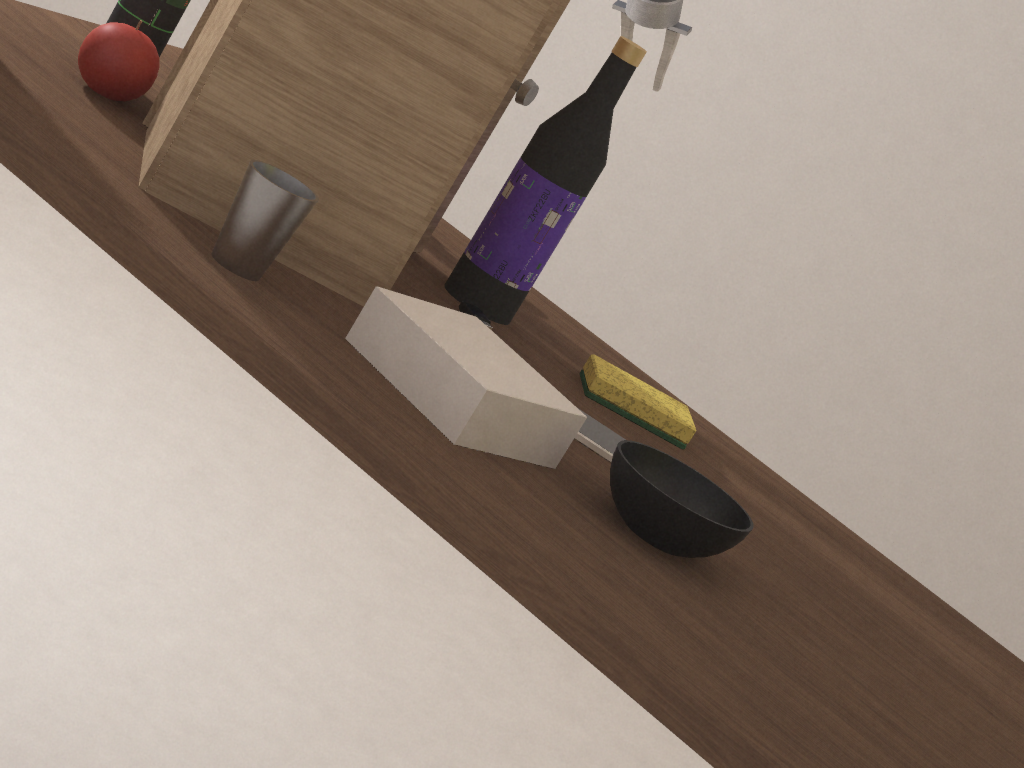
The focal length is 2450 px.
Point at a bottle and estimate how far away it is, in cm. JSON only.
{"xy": [542, 195], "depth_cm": 237.1}
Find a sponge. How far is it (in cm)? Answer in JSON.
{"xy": [637, 401], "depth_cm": 234.6}
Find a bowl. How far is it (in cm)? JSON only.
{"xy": [666, 514], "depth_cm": 197.3}
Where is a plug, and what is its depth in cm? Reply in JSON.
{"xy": [474, 311], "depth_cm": 236.1}
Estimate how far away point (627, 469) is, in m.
1.99
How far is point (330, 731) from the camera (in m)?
3.60
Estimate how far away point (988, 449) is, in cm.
511.2
